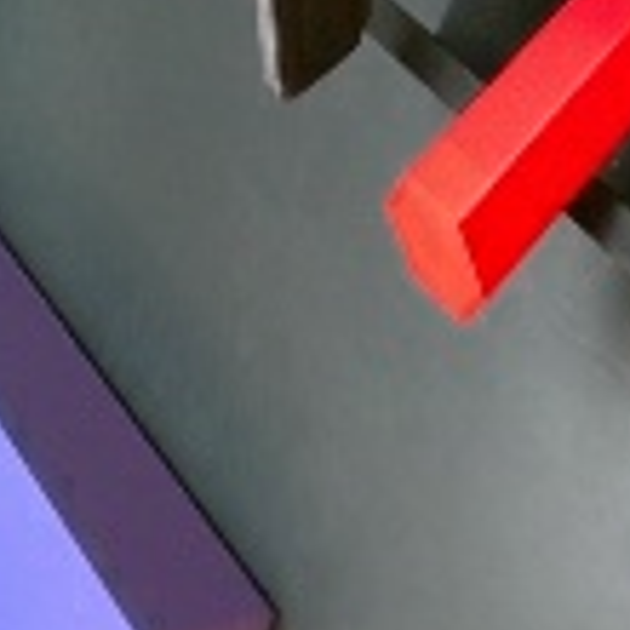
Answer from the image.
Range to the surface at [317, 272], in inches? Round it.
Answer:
10
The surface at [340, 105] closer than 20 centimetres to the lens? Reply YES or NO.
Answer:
NO
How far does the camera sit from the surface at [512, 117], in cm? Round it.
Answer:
15
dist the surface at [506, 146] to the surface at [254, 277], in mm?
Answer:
140
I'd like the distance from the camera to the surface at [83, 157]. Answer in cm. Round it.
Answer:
32
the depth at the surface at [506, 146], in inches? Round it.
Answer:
6
